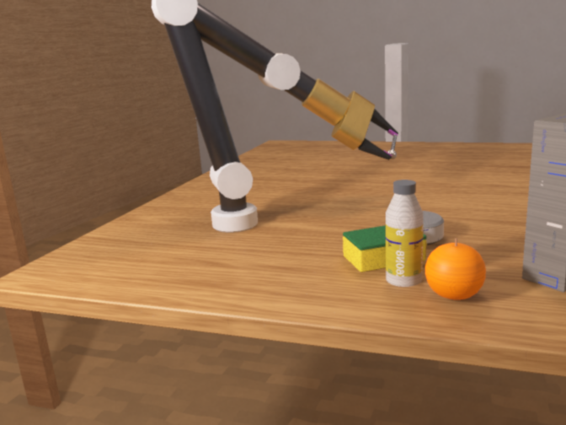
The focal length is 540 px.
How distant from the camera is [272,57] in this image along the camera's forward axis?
0.988m

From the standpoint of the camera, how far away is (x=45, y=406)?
74.36 inches

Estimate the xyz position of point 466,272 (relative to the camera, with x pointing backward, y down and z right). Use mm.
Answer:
(-652, 74, 224)

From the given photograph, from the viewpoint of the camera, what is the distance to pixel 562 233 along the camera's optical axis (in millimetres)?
668

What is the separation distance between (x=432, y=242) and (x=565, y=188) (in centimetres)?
25.5

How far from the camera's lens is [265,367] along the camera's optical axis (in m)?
2.022

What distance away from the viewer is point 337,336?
65.0 cm

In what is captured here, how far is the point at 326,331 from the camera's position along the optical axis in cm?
65.3

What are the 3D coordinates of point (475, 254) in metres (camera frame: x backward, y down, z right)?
(-0.667, 0.052, 0.241)

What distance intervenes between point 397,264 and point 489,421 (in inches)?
46.71

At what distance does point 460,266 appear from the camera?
653mm

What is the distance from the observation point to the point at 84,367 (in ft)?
6.953

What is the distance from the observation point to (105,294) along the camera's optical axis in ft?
2.559

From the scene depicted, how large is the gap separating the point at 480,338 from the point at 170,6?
0.663 metres

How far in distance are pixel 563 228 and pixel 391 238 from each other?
0.217 meters

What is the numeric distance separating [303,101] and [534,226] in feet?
1.651

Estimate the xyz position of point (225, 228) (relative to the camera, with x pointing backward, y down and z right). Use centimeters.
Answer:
(-98.9, 3.0, -10.3)
